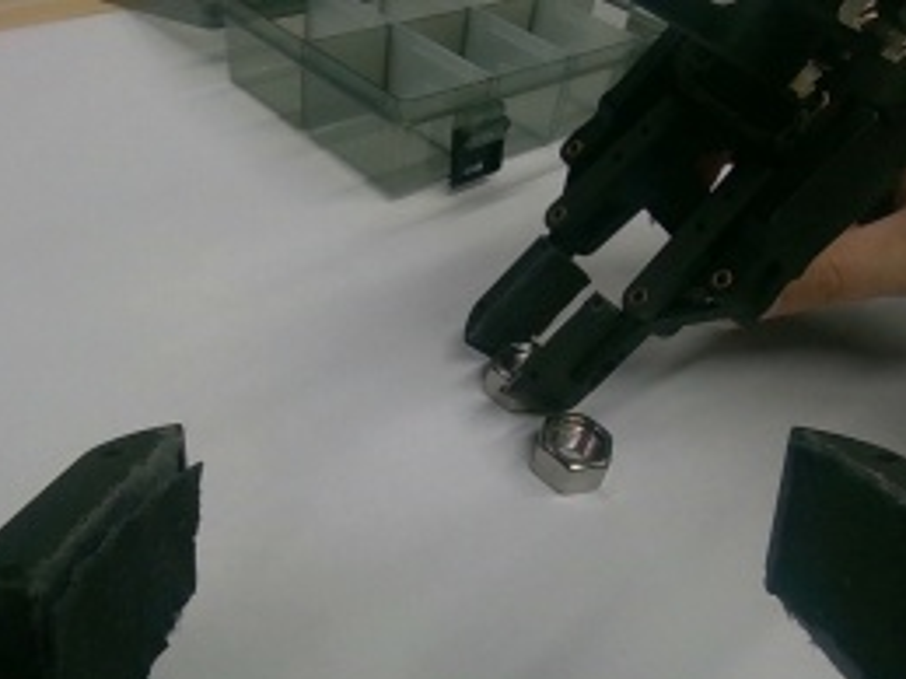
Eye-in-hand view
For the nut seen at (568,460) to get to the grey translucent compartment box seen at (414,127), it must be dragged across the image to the left.
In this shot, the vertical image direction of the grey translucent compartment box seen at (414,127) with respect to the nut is up.
